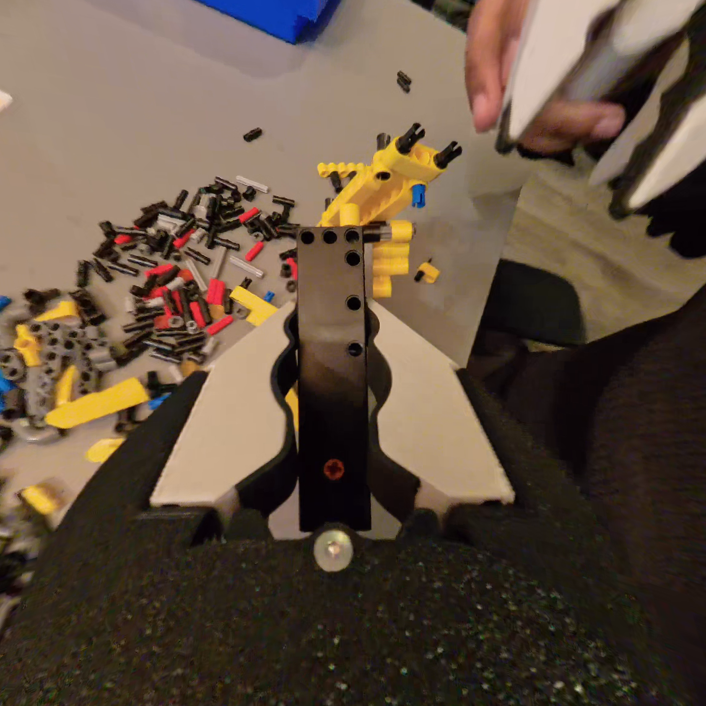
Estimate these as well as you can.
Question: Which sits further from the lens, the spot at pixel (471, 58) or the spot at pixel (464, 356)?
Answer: My answer is the spot at pixel (464, 356).

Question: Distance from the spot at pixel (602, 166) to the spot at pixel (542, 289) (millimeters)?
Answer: approx 287 mm

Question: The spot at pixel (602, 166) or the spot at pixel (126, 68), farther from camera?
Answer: Farther: the spot at pixel (126, 68)

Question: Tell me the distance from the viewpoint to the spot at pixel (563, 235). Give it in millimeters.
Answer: The camera is 1497 mm from the spot at pixel (563, 235).

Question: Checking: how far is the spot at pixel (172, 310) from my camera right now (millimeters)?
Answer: The camera is 184 mm from the spot at pixel (172, 310).

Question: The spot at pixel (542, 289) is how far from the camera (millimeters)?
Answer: 409 mm, roughly.

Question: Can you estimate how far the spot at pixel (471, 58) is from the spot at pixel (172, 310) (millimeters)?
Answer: Close to 193 mm.

